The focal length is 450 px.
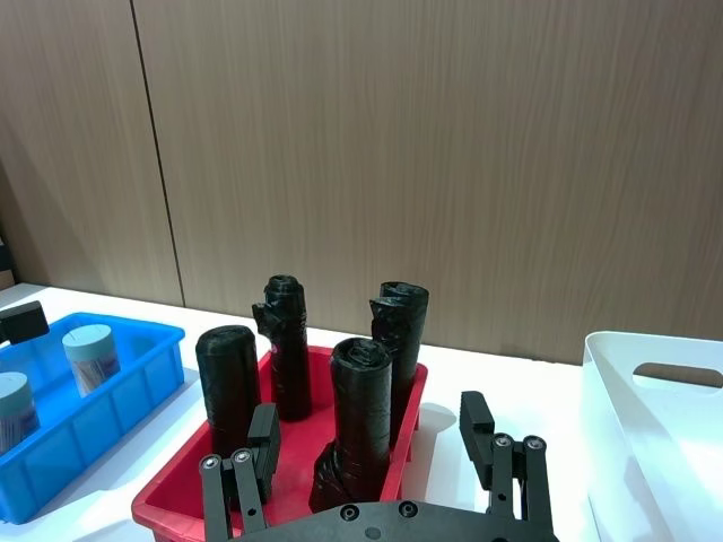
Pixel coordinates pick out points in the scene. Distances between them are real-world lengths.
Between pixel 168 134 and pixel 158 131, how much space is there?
0.059 ft

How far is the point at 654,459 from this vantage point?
0.436 meters

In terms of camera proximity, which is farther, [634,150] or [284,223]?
[284,223]

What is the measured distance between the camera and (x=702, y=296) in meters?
0.516

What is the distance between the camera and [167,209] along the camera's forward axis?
0.707 m

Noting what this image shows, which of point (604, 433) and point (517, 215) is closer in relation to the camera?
point (604, 433)

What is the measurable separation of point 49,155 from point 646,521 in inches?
35.77

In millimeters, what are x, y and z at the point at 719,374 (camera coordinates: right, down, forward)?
(443, 127, 543)

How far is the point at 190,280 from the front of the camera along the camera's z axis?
0.744m

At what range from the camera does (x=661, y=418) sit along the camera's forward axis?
17.76 inches

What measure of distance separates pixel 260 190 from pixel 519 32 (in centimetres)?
38.4

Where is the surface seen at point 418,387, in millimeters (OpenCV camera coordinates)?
(58, 114, 436)

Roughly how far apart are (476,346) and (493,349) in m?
0.023

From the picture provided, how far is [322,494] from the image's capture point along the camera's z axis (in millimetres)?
359

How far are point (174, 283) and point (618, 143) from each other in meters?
0.678

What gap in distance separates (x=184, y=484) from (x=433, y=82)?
485 mm

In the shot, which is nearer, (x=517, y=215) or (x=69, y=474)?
(x=69, y=474)

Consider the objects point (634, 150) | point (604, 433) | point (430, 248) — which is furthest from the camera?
point (430, 248)

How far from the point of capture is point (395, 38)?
518 mm

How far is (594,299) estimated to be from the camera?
55.5 cm

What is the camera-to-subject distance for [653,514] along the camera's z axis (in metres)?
0.253

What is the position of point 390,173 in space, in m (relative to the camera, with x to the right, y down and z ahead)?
(0.040, -0.128, 0.578)

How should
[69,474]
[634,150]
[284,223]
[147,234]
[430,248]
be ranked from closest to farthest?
[69,474] → [634,150] → [430,248] → [284,223] → [147,234]
